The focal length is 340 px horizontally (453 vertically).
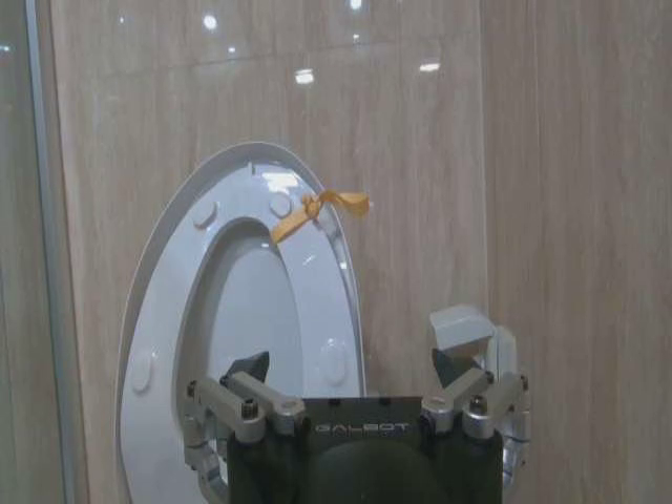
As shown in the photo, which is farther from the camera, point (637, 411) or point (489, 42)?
point (489, 42)

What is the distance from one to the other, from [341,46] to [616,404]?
28.30 inches

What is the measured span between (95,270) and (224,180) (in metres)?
0.549

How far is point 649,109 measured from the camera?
33.7cm

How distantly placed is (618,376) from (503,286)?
31.5 cm

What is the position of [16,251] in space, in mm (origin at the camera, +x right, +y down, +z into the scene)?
(-739, -8, 777)

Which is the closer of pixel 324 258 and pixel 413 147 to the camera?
pixel 324 258

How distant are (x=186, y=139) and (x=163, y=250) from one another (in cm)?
37.1

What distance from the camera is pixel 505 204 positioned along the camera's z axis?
0.667 m

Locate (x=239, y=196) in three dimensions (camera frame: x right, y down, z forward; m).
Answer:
(-0.161, -0.073, 0.556)

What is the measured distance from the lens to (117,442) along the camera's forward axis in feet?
1.656

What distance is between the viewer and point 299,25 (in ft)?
2.664

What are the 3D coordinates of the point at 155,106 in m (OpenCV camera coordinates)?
(-0.461, -0.283, 0.856)

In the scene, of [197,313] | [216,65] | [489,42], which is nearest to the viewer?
[197,313]

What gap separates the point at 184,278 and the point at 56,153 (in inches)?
23.94

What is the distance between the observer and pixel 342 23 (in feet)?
2.631

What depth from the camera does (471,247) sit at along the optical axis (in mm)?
775

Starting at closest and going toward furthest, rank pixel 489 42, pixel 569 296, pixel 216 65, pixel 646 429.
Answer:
pixel 646 429 < pixel 569 296 < pixel 489 42 < pixel 216 65

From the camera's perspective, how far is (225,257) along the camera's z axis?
56.5cm

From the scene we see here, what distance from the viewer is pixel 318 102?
80.7cm

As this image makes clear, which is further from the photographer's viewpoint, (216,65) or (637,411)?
(216,65)

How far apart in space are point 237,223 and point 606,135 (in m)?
0.500

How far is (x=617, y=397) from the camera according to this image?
38.1 cm
